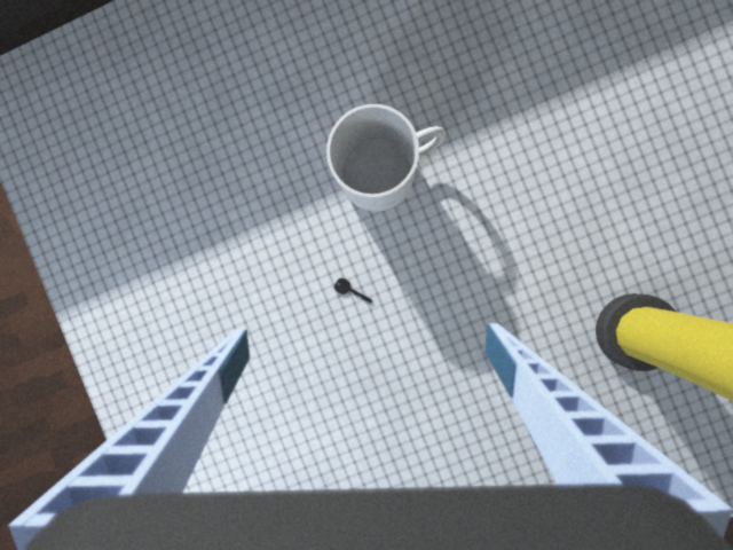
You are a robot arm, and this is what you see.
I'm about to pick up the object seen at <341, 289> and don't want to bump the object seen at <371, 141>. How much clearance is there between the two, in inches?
4
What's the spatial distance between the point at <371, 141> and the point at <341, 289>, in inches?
7
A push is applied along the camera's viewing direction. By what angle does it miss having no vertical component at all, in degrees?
86
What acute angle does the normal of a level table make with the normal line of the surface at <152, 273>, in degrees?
0
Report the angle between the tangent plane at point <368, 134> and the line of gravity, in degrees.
1
